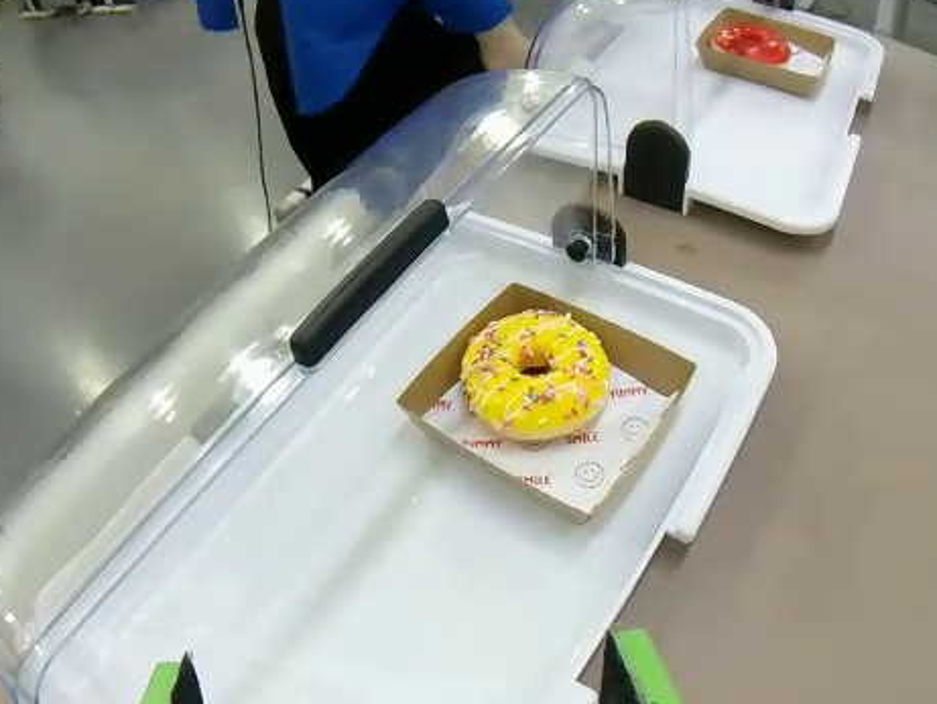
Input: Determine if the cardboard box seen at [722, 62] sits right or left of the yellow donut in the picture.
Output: Right
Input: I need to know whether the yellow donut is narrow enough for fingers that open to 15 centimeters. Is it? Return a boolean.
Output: True
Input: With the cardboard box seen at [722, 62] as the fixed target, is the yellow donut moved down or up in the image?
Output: Up
